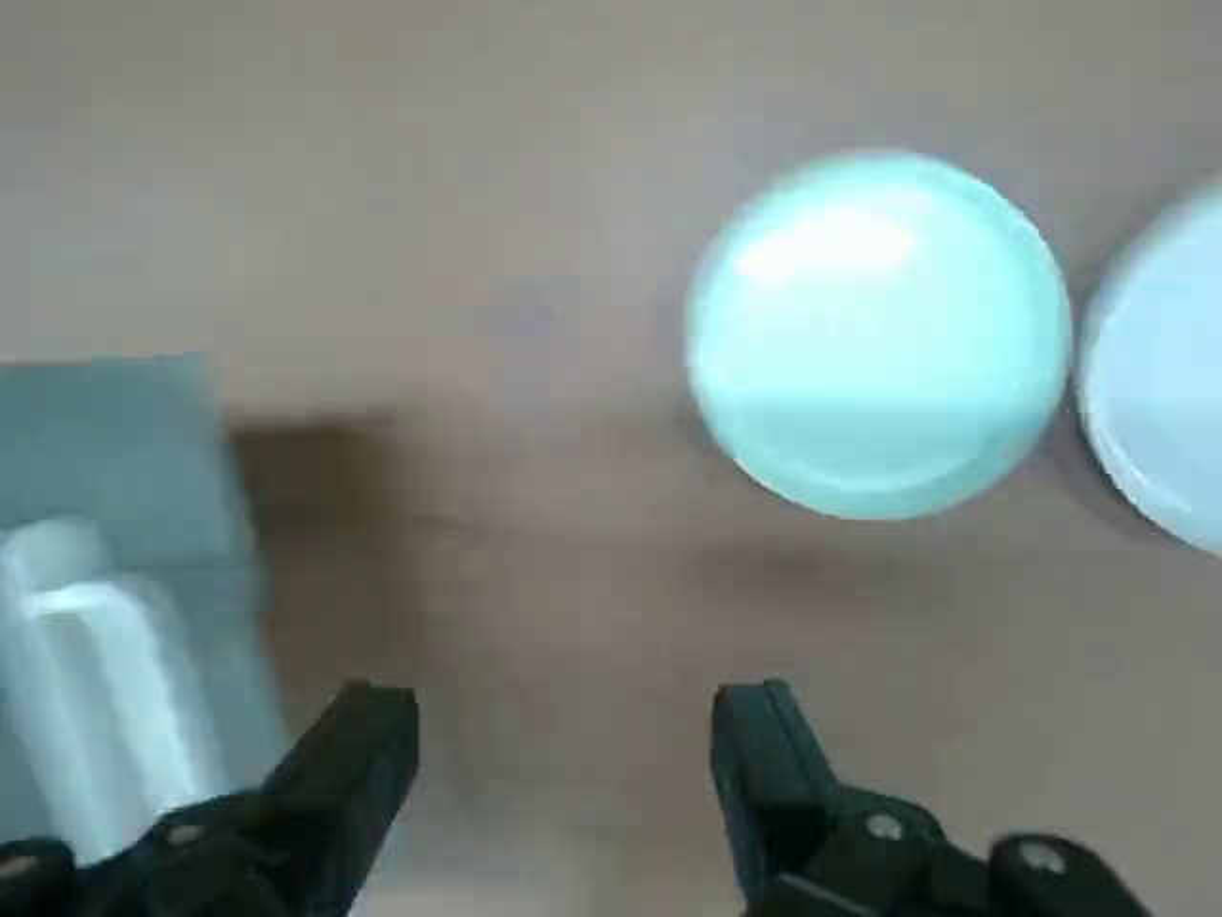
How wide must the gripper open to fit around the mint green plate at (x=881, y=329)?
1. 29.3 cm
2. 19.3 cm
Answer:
2. 19.3 cm
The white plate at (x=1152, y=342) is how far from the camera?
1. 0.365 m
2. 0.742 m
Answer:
1. 0.365 m
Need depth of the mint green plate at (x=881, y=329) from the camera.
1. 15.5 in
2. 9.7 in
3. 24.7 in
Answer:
1. 15.5 in
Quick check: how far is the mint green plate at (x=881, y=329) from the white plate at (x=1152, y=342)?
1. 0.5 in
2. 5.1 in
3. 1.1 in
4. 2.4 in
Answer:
2. 5.1 in
